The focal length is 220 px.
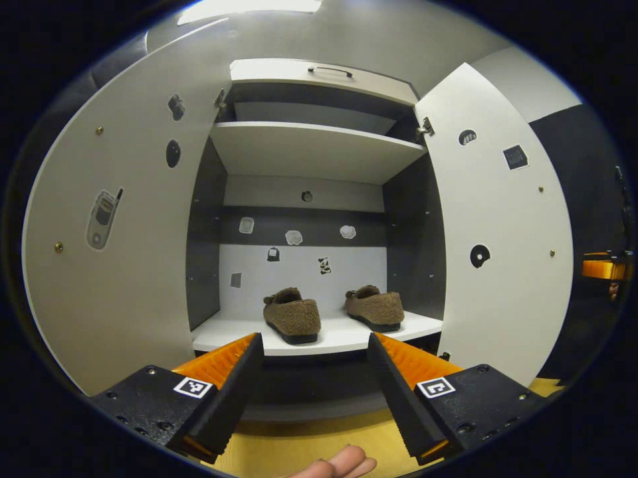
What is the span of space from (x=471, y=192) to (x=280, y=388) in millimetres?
634

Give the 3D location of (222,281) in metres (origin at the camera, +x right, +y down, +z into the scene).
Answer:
(-0.264, 0.131, 0.533)

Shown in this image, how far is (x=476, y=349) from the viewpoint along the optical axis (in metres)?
0.245

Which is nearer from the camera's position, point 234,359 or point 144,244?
point 234,359

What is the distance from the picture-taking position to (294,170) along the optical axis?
1.833 ft

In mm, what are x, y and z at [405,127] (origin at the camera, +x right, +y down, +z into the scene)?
(237, -349, 472)

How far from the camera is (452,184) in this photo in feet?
1.120

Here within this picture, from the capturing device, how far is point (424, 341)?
0.394m

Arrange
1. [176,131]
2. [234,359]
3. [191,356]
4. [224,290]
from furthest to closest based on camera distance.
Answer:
[224,290] → [191,356] → [176,131] → [234,359]

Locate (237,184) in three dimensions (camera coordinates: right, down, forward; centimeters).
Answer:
(-23.5, -18.1, 56.5)

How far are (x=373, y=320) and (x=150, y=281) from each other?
359 mm

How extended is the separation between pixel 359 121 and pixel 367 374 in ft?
2.631

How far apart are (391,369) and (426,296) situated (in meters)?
0.401

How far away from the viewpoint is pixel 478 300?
0.272 meters

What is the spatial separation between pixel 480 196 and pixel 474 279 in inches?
6.30

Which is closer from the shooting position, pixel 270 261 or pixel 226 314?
pixel 226 314

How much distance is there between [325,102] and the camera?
0.448m

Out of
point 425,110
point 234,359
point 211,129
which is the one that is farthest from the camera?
point 425,110

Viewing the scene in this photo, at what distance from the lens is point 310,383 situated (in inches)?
16.56

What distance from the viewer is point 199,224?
1.219 feet

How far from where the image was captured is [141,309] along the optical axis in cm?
14.4

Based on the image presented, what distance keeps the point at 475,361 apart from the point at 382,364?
31.7 centimetres

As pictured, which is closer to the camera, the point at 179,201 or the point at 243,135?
the point at 179,201
